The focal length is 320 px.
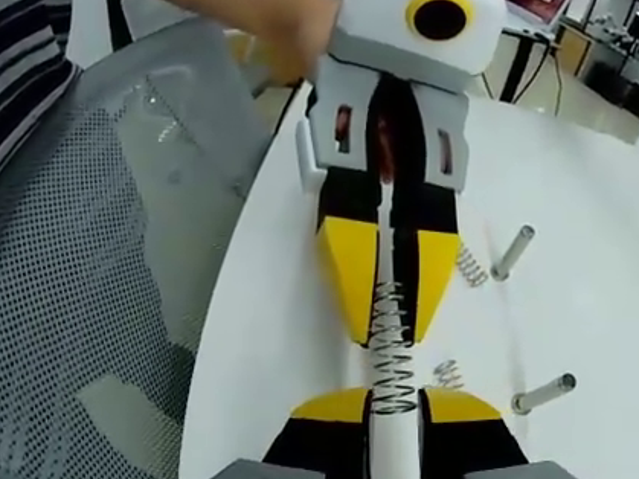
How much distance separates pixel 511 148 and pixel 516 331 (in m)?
0.287

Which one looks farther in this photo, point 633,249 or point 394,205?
point 633,249

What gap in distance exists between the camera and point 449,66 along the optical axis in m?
0.126

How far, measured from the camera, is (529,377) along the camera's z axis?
7.12 inches

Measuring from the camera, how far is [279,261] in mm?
258

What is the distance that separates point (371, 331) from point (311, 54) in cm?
15.9

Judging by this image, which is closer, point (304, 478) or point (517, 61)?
point (304, 478)

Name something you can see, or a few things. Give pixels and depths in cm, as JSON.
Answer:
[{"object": "pin", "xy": [511, 250], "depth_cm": 21.8}]

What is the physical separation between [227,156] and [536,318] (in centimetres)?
32.6

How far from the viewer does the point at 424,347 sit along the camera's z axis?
0.206 metres

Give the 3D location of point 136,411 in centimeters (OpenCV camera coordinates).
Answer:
(-13.2, 11.1, 17.2)

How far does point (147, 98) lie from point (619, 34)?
547.7 centimetres

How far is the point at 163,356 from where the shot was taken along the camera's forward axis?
21.5 centimetres

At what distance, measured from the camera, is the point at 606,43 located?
2.445m

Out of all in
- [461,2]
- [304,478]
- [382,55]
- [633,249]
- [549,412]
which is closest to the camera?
[304,478]

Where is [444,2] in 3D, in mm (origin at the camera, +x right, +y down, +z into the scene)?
(43, -94, 94)

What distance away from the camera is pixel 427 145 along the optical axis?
5.44 inches

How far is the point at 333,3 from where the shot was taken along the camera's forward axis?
0.555 feet
